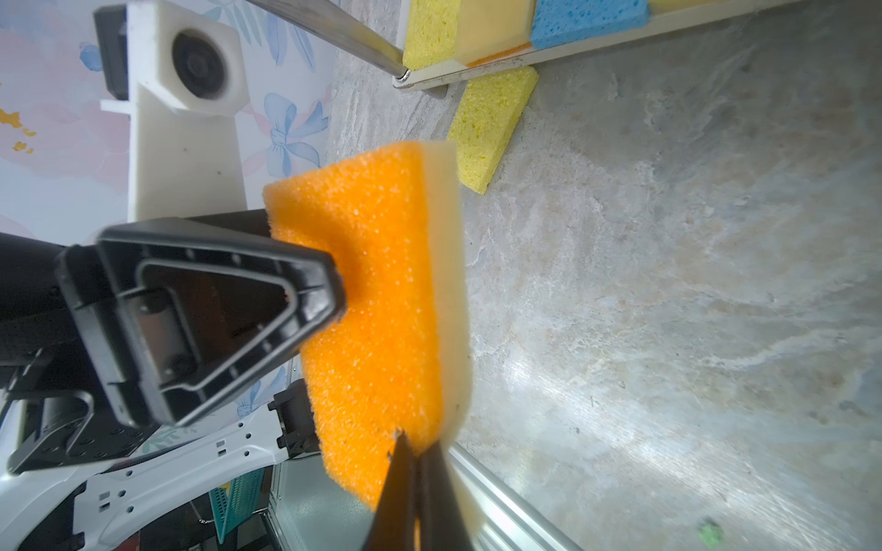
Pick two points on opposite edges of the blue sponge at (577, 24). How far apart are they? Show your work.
Real size ≈ 7.2 cm
Edge pixels: (532, 24), (644, 24)
Size in the image = 644 - 532 = 112 px
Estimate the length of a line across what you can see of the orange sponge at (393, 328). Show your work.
Real size ≈ 7.2 cm
Edge pixels: (355, 157), (421, 451)
Size in the image = sqrt((421 - 355)^2 + (451 - 157)^2) = 301 px
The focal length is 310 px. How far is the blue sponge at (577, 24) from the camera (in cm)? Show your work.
Distance = focal length * real size / size in the image = 310 * 7.2 / 112 = 19.9 cm
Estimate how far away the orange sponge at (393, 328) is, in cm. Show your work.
Distance = focal length * real size / size in the image = 310 * 7.2 / 301 = 7.4 cm
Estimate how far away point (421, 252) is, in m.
0.073
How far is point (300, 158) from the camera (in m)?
0.648
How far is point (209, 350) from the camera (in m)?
0.109
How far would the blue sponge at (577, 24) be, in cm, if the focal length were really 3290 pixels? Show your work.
Distance = focal length * real size / size in the image = 3290 * 7.2 / 112 = 211.5 cm
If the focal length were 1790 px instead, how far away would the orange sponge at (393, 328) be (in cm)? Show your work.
Distance = focal length * real size / size in the image = 1790 * 7.2 / 301 = 42.8 cm
